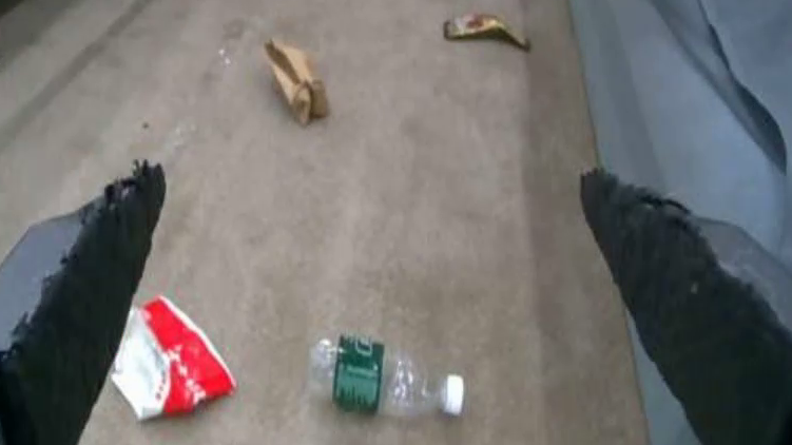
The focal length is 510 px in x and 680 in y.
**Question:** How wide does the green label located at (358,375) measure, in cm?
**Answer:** Somewhere near 5.1cm.

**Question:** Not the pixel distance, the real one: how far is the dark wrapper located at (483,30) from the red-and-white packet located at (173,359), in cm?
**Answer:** I'd say 88.8cm.

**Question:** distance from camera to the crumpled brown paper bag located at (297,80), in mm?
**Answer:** Depth: 996mm.

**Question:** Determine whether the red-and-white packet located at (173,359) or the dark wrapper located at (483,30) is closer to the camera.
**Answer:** I'd say the red-and-white packet.

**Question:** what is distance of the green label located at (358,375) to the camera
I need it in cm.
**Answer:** 57.7cm.

